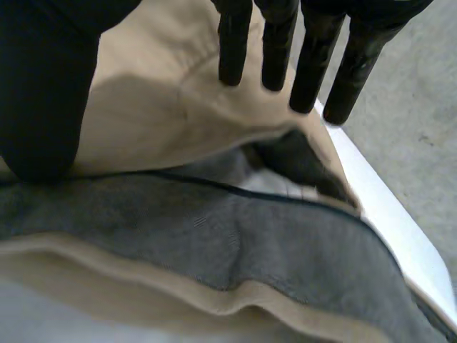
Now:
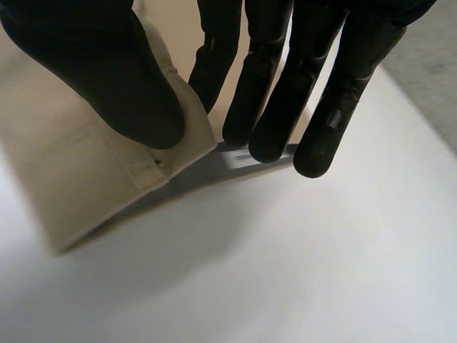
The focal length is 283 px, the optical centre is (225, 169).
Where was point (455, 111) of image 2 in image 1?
[359, 113]
